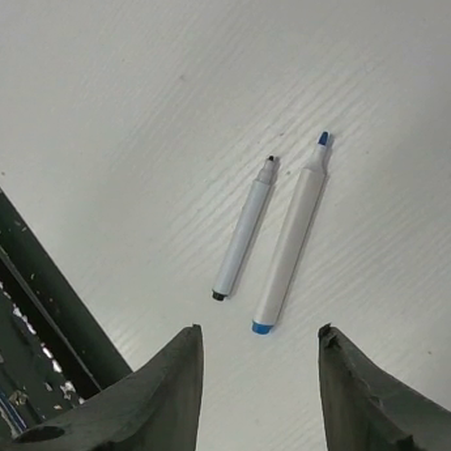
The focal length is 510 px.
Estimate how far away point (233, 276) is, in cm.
28.5
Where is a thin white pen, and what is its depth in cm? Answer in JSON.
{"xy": [259, 192], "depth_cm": 27.2}
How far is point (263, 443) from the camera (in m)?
0.296
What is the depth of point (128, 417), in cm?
8.2
